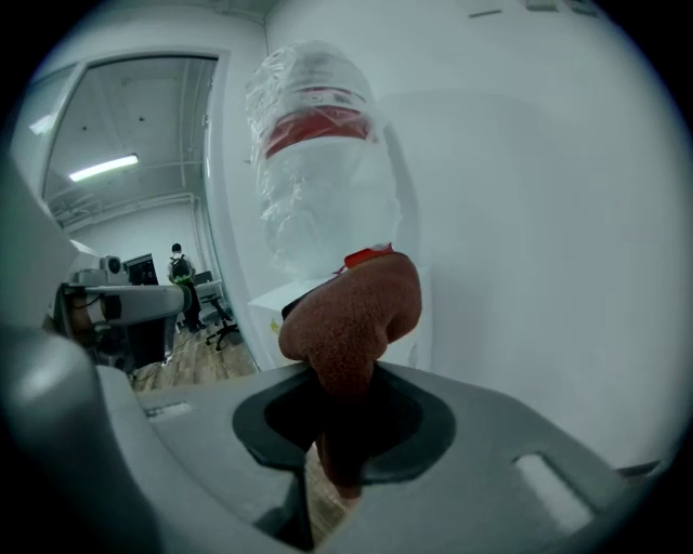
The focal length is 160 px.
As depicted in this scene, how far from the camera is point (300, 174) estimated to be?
0.192m

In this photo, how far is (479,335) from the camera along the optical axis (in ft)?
0.954

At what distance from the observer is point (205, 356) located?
5.123ft

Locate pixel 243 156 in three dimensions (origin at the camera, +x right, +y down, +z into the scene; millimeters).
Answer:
(-499, -589, 602)

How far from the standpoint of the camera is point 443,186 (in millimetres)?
266

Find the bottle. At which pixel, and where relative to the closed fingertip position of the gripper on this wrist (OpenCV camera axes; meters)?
(323,161), offset (-0.024, -0.207, 0.082)

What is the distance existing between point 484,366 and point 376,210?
421 mm

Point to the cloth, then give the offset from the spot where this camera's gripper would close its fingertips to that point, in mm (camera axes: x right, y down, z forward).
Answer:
(353, 308), offset (10, -38, -25)

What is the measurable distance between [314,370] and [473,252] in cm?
33.5

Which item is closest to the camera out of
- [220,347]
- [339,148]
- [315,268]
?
[339,148]

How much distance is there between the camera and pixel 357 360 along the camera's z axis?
0.074 meters

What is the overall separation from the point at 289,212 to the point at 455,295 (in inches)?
13.82

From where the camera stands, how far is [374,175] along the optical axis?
0.220 metres

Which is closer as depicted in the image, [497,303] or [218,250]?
[497,303]

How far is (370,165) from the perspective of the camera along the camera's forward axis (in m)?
0.214

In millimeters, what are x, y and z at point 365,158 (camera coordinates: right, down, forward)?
(27, -175, 207)

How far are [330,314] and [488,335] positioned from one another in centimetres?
38.3

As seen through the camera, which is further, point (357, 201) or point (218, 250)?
point (218, 250)

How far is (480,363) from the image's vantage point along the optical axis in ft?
0.971
